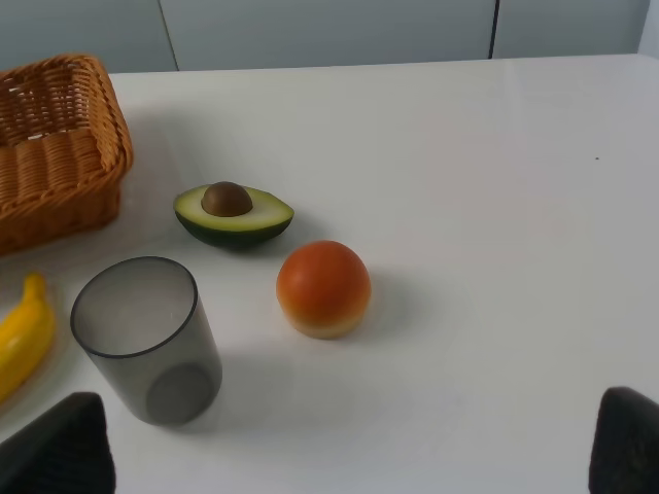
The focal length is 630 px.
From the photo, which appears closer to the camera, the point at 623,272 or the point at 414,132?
the point at 623,272

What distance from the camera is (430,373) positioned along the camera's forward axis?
42.1 cm

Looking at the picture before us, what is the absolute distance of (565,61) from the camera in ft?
2.142

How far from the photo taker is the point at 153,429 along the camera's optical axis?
15.86 inches

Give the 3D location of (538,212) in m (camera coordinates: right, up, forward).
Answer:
(0.168, 0.029, 0.514)

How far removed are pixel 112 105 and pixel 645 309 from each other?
44.2 cm

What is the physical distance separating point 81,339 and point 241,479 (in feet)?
0.417

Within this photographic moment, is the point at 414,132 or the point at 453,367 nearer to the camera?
the point at 453,367

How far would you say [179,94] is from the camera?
656mm

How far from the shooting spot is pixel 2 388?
1.333 feet

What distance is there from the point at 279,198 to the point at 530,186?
0.214m

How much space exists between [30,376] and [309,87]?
14.97 inches

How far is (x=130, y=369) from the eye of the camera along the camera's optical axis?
0.340 metres

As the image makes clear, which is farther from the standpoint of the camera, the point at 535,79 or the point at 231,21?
the point at 231,21

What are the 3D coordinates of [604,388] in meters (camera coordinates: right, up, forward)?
(0.175, -0.090, 0.407)

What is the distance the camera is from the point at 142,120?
2.063 feet

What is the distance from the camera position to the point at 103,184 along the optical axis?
47.1cm
